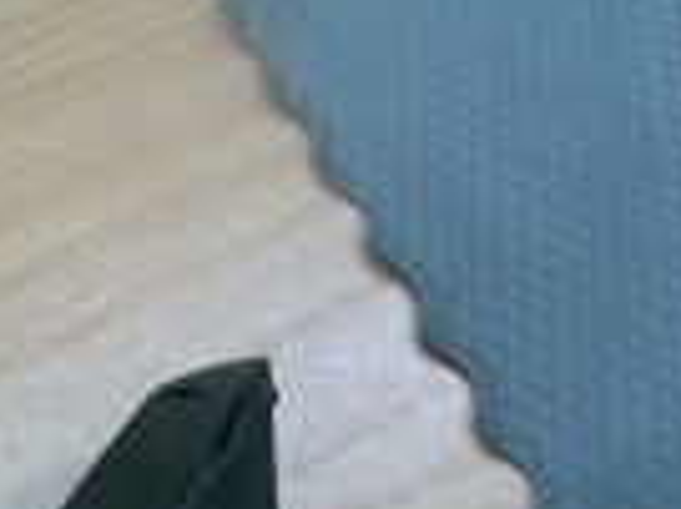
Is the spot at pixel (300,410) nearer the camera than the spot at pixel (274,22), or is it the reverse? The spot at pixel (300,410)
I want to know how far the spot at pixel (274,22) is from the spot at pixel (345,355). Approximately 0.052 metres
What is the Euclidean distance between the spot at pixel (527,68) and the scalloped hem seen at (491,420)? Approximately 0.054 metres
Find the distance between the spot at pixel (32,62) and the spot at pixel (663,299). Approximately 0.086 metres
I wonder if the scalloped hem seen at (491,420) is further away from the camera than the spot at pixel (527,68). Nope
